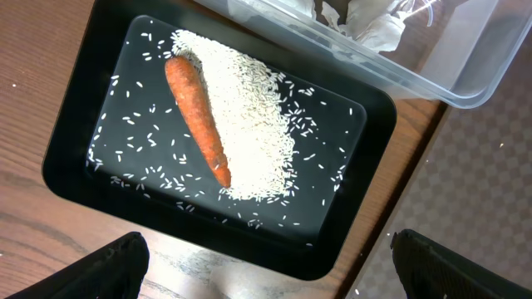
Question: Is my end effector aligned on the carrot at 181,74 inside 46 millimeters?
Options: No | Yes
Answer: No

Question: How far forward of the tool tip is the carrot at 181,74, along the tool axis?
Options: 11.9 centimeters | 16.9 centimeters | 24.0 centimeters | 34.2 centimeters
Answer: 16.9 centimeters

